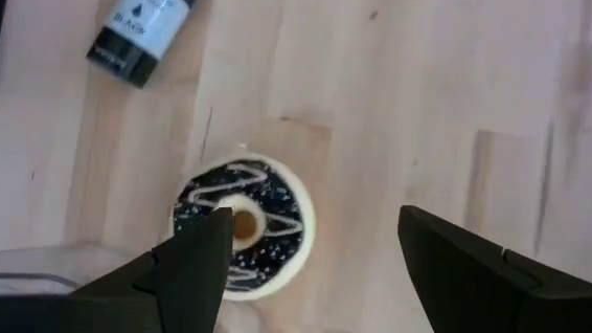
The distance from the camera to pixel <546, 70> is 0.21 m.
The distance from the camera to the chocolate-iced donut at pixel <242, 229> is 0.19 m.
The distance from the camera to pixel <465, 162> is 0.21 m.
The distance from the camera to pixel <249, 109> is 0.22 m.
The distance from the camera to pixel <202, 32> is 0.22 m.
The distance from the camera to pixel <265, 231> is 0.18 m.
